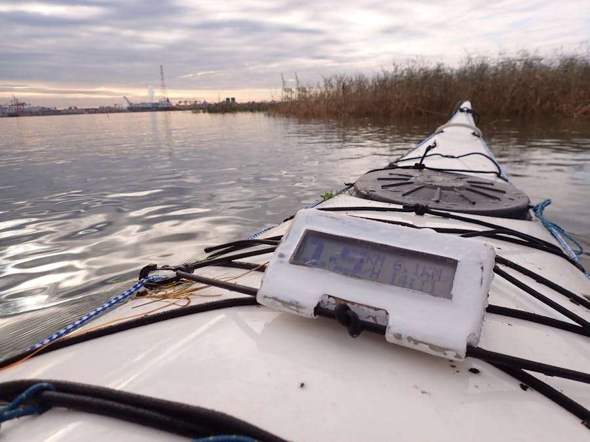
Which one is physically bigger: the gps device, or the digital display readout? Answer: the gps device
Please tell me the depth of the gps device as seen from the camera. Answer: around 218 mm
